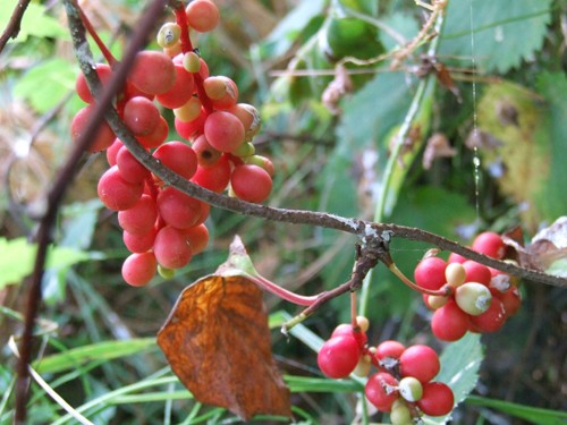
1. Would the withered leaf at x=225, y=346 go between two walls 10 mm apart?
A. Yes
B. No
B
2. Measure the width of the plant stem at x=191, y=49 from the image.
2 mm
3. Figure out the length of the berry cluster at x=391, y=374.
A. 27 mm
B. 16 mm
A
4. What's the hanging berry cluster at x=468, y=291's width?
20 mm
5. How far is the withered leaf at x=225, y=346 located from the green leaf at x=93, y=354?
A. 76 mm
B. 43 mm
A
